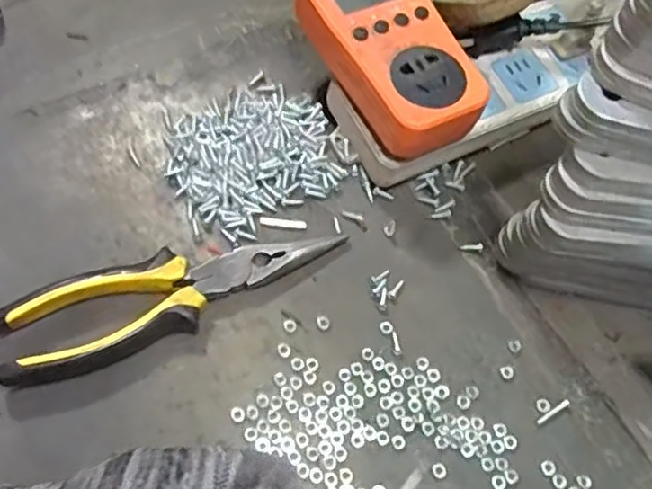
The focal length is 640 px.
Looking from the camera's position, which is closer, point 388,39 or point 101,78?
point 388,39

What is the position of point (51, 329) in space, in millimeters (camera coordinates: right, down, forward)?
(-149, 46, 347)

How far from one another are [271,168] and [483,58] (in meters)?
0.152

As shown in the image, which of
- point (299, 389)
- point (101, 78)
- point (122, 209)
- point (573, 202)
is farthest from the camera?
point (101, 78)

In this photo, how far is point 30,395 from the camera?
0.330m

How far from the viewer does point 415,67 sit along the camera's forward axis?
35.5cm

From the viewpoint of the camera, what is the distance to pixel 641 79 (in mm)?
271

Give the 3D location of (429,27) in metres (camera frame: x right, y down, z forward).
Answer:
(0.059, -0.124, 0.370)

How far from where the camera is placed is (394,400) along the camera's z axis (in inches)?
13.43

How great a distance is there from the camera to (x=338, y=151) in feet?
1.316

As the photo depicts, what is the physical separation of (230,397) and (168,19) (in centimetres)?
26.8

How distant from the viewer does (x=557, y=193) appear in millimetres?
304

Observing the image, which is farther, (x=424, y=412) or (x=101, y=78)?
(x=101, y=78)

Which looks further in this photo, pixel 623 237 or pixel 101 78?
pixel 101 78

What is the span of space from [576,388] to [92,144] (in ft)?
1.037

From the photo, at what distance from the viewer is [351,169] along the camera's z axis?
0.399 meters

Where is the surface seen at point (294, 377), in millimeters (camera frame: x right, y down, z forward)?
(-17, 71, 342)

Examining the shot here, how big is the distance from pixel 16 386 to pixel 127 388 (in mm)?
57

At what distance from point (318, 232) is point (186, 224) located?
7.8cm

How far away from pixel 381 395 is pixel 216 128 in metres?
0.192

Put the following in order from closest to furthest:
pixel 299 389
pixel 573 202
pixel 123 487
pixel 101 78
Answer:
pixel 123 487 < pixel 573 202 < pixel 299 389 < pixel 101 78

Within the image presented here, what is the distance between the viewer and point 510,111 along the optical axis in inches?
15.61

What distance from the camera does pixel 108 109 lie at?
0.408m
